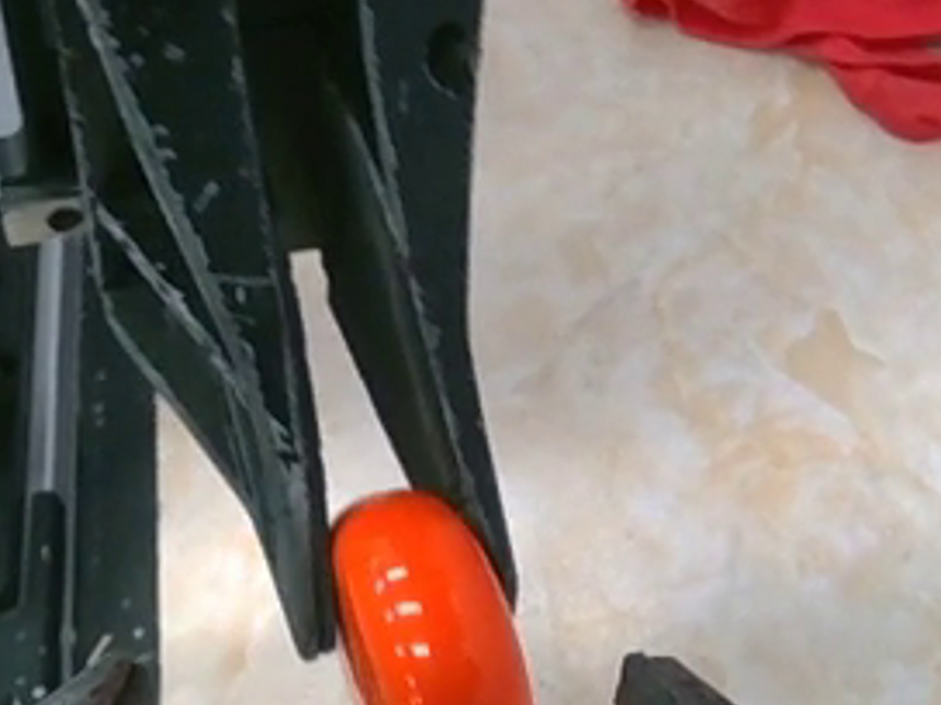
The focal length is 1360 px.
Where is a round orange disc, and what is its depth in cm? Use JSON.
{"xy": [434, 647], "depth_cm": 17.7}
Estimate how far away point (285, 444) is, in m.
0.19
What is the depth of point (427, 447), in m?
0.20
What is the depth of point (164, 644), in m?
0.47
